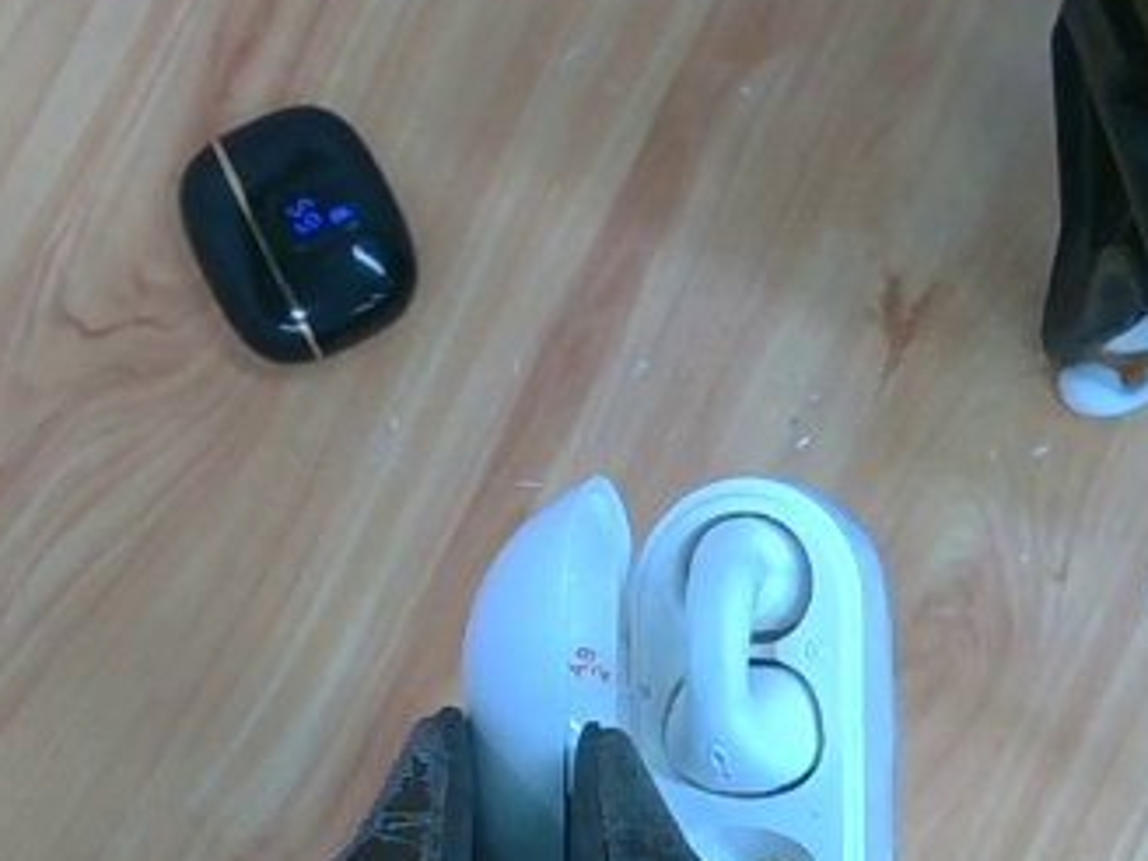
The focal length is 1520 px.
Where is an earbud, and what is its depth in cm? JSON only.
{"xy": [747, 722], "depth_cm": 14.5}
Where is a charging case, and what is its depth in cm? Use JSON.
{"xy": [582, 617], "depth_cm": 14.2}
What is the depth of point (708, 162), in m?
0.347
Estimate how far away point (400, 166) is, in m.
0.347
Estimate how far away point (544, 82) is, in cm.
34.8
